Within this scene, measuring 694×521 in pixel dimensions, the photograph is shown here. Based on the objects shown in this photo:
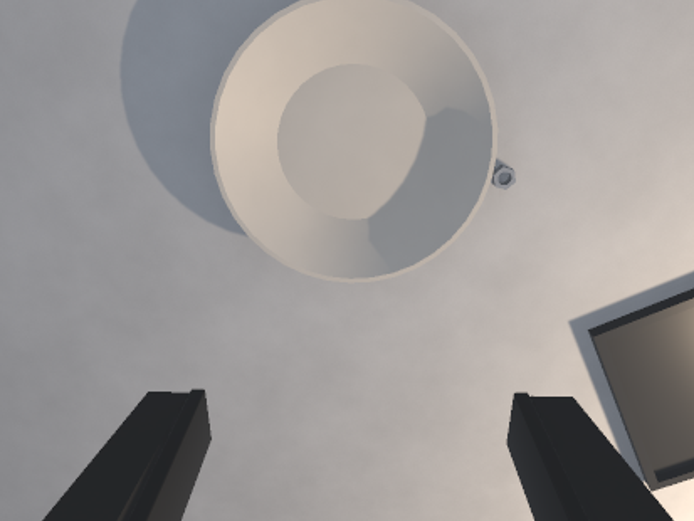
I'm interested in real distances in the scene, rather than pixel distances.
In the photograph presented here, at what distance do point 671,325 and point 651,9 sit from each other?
0.204 meters

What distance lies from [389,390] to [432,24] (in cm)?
25.1

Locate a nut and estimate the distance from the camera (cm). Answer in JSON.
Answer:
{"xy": [508, 182], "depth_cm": 34.1}

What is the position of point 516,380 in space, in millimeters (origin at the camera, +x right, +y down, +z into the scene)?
(126, 90, 400)

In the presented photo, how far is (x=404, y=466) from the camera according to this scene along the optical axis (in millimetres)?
433

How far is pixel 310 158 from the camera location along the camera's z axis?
33.9 centimetres

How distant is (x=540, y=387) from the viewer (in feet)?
1.318

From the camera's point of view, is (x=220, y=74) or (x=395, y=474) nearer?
(x=220, y=74)

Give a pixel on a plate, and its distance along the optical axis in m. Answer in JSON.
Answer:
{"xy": [353, 136], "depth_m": 0.334}

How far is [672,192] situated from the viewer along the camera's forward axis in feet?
1.133

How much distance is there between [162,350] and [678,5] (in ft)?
1.286

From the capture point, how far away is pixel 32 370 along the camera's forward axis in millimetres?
408

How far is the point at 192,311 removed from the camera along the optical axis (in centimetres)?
38.6

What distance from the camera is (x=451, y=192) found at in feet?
1.097

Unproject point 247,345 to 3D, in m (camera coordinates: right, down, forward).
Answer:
(-0.073, 0.063, 0.395)

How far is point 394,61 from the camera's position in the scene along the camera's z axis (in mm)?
315

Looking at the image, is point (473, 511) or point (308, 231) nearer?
point (308, 231)

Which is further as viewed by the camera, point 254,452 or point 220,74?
point 254,452

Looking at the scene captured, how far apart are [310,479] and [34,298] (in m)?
0.253
